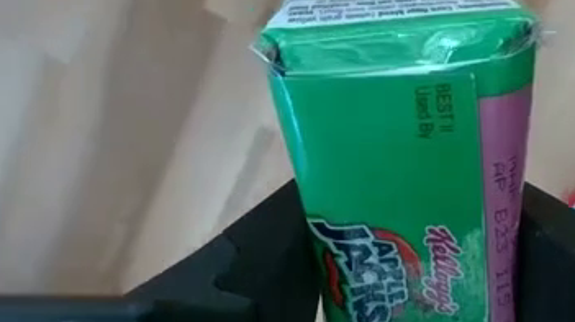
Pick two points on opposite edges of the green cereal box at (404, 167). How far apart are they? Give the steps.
Physical size ~ 3.3 cm
Edges: (294, 167), (523, 167)
Size in the image = 523 - 294 = 229 px
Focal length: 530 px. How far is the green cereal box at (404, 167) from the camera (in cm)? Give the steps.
Distance from the camera = focal length * physical size / size in the image = 530 * 3.3 / 229 = 7.6 cm
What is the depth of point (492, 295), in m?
0.080
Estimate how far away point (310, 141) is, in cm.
7.3
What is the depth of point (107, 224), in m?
0.263
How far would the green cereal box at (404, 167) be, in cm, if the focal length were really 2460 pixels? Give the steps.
Distance from the camera = focal length * physical size / size in the image = 2460 * 3.3 / 229 = 35.4 cm
